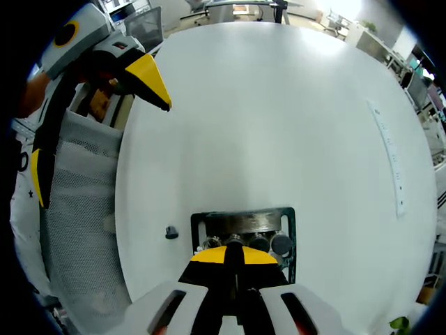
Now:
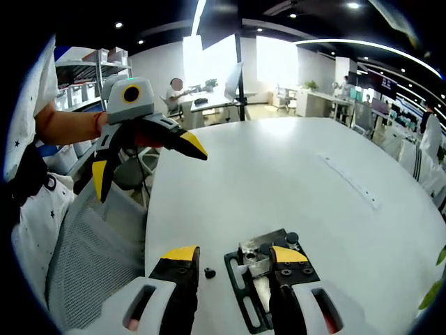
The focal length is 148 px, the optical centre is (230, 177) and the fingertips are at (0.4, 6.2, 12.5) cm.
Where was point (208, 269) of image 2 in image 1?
[170, 229]
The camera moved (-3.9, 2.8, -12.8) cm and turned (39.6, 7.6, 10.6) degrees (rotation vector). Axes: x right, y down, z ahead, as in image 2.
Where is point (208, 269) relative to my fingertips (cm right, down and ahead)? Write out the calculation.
Match in image 1: (170, 229)
Lens distortion: significant, but it mostly cancels in the depth
Without the rotation = (170, 229) rotated by (-39.6, -7.6, -10.6) degrees = (110, 478)
Shift in y = 478 - 269 = 209 px
Pixels from centre = 478 - 177 = 301 px
Depth = (focal length * move down - pixels from centre * move ahead) / shift = (148 * 2.8 - 301 * (-12.8)) / 209 = (414.4 - (-3852.8)) / 209 = 4267.2 / 209 = 20.4 cm
Right of the camera: about -3.6 cm
Down from the camera: about 14.7 cm
From the fingertips = (right, down, depth) - fingertips = (-3.6, 14.7, 20.4) - (0.4, 6.2, 12.5) = (-4.0, 8.5, 7.9) cm
Would the fingertips close on that exact spot? no
